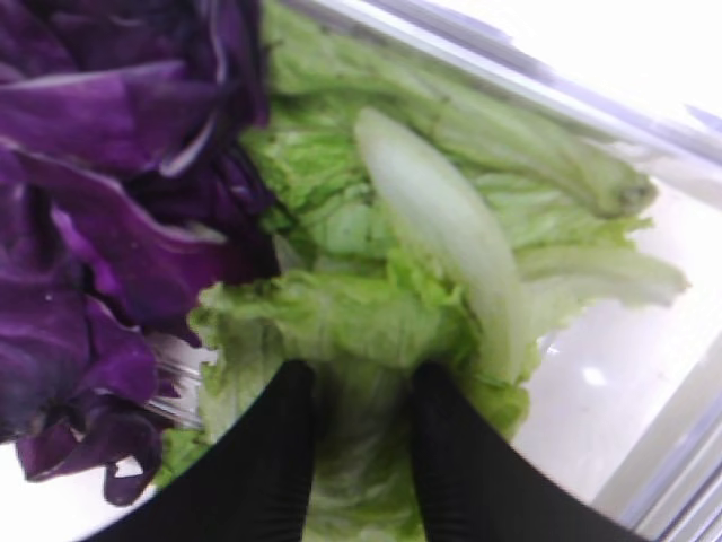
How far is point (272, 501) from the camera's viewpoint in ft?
0.25

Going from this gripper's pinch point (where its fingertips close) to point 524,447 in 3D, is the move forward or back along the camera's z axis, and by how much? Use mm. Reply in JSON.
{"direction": "forward", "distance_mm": 20}

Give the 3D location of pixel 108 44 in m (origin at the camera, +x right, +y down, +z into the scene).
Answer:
(-0.040, -0.033, 0.087)

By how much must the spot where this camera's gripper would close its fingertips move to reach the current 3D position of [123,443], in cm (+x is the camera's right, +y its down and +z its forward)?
(-5.8, 1.3, 1.5)

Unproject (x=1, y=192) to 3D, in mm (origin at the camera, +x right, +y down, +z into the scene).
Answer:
(-65, -11, 100)

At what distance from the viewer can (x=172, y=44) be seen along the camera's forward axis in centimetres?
8.2

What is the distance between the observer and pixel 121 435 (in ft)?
0.44

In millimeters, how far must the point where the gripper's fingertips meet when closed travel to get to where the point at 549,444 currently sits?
52

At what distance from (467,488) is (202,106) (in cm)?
6.5

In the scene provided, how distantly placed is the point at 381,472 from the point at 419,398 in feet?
0.06

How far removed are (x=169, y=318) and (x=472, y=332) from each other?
6.0 cm

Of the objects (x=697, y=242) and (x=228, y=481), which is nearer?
(x=228, y=481)

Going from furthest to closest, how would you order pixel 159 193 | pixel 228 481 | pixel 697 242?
pixel 697 242 > pixel 159 193 > pixel 228 481

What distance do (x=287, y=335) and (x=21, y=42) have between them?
64 mm

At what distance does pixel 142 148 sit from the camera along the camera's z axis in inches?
3.44

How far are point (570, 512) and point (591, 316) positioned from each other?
67 millimetres

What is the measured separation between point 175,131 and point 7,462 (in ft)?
0.41

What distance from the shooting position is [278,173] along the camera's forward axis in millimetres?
100

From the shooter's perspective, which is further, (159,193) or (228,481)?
(159,193)

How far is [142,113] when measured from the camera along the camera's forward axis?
84 mm

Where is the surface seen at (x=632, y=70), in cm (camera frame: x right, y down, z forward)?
(5.2, -3.5, 10.7)

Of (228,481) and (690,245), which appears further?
(690,245)

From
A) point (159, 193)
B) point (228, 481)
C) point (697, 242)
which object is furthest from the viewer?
point (697, 242)

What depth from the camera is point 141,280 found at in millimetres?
105

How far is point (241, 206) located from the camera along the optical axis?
0.11 m

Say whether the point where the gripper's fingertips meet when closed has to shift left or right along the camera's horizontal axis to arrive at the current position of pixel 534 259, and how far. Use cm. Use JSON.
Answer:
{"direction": "right", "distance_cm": 3.0}

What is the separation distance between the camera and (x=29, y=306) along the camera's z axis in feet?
0.38
